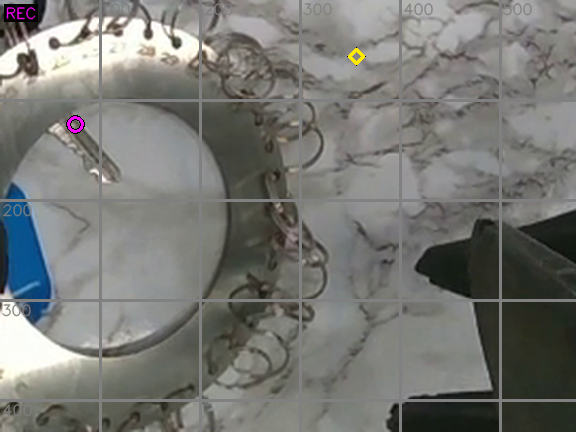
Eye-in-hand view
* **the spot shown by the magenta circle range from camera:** 27.0 cm
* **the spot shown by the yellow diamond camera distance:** 33.7 cm
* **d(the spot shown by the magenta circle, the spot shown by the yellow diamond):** 12.4 cm
